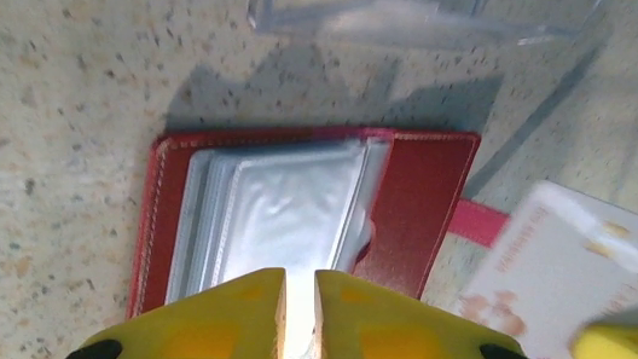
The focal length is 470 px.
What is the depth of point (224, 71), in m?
0.140
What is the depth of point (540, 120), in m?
0.274
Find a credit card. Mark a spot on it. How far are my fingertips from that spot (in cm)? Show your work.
Where the fingertips would meet: pixel (299, 294), depth ≈ 9.3 cm
Credit card: pixel (554, 267), depth ≈ 15.0 cm
Ahead = object depth − fingertip depth = 15.0 − 9.3 = 5.7 cm
Right of the fingertips ≈ 8.2 cm
Down from the fingertips ≈ 1.3 cm
Straight-line distance = √(ahead² + right² + down²) = √(5.7² + 8.2² + 1.3²) = 10.1 cm
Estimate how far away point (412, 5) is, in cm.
17.4
